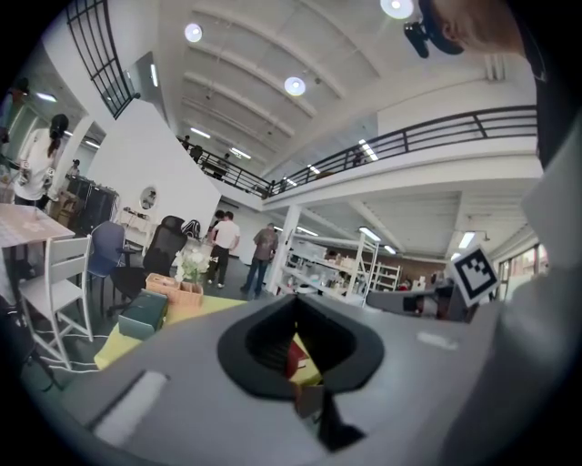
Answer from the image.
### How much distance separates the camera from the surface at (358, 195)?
2.19 metres or so.

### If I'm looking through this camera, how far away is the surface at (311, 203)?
I'd estimate 3.22 metres.

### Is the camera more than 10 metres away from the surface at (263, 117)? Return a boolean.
False

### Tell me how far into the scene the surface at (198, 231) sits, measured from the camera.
Roughly 2.90 metres.

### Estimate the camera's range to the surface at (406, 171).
1.52 metres.

